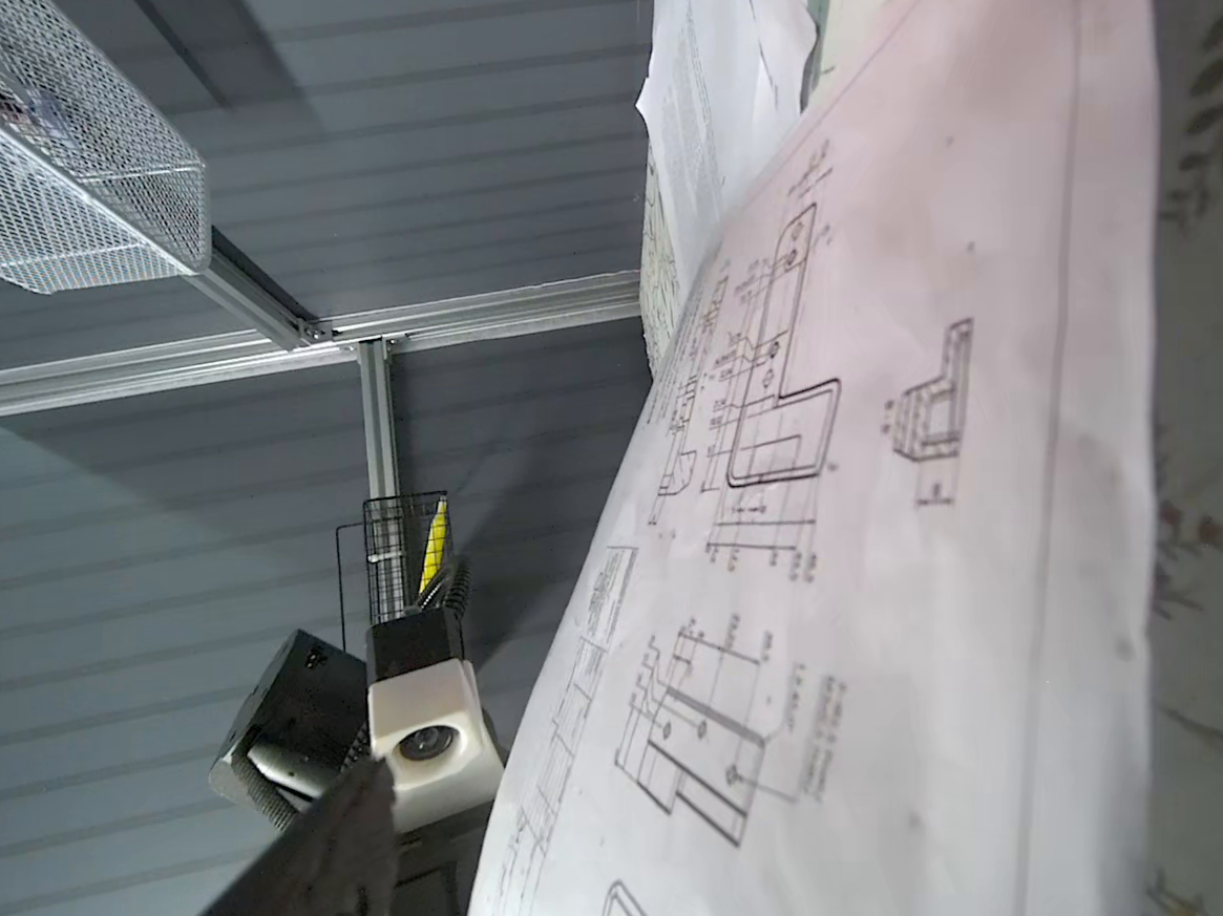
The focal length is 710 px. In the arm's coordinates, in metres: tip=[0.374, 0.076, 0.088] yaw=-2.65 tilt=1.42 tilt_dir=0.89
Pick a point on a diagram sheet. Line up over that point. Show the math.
Diagram sheet: pixel (928, 789)
Where the gripper would land: (1202, 696)
Offset right in the image ≈ 0.008 m (as if seen from straight overhead; perspective puts the point's pixel left of the landing spot)
Offset up in the image ≈ 0.019 m (as if seen from straight overhead; perspective puts the point's pixel below the landing spot)
Image right, in the arm's axes = (cos(yaw), sin(yaw)) = (cos(-2.65), sin(-2.65)) = (-0.882, -0.472)
Image up, in the arm's axes = (-sin(yaw), cos(yaw)) = (0.472, -0.882)
Move = offset right · image right + offset up · image up = 0.008 · (-0.882, -0.472) + 0.019 · (0.472, -0.882) = (0.002, -0.021) m
New position = tip + move = (0.374, 0.076) + (0.002, -0.021) = (0.376, 0.055) m
Distance to move = √(0.002² + (-0.021)²) = 0.021 m
Lined up before moving (within 0.02 m)? 0.021 ≥ 0.02, so no
